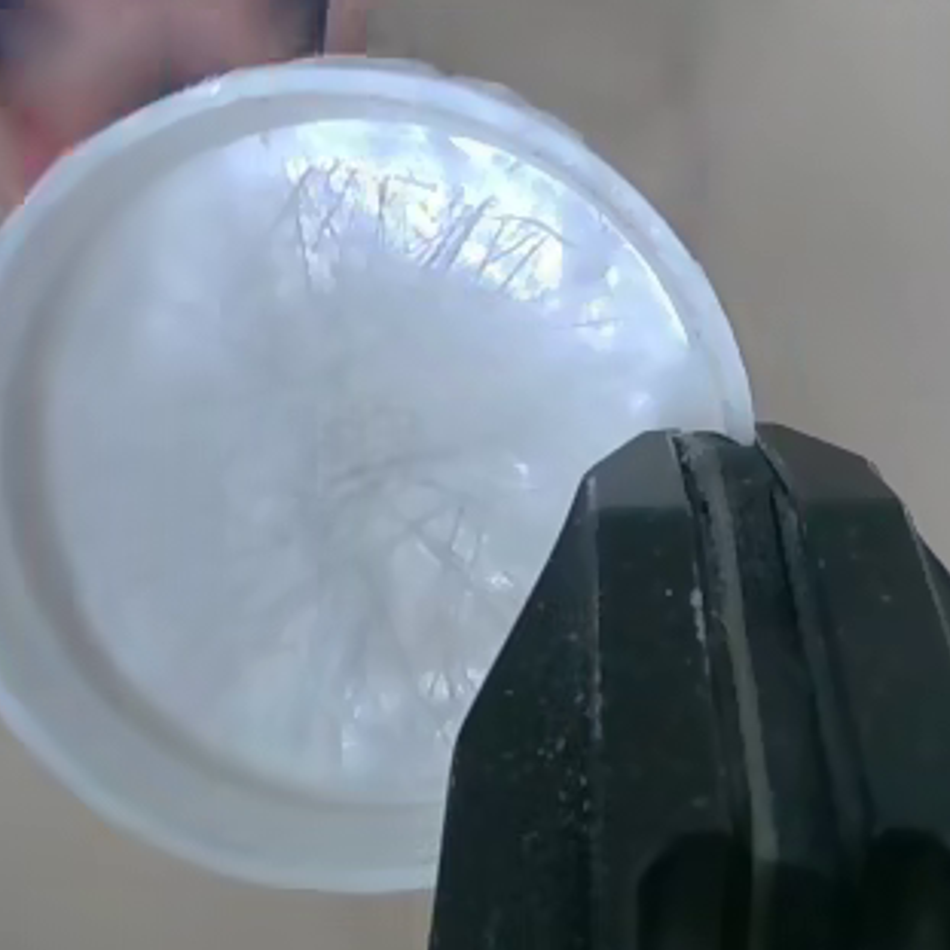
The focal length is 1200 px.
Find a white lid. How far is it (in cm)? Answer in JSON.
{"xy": [294, 358], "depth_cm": 10.9}
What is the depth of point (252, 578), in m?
0.109
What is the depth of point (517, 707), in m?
0.064
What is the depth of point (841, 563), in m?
0.070
